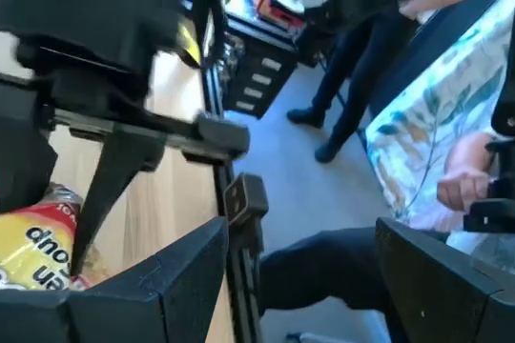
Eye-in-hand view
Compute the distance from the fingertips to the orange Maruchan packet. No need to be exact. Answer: 0.12m
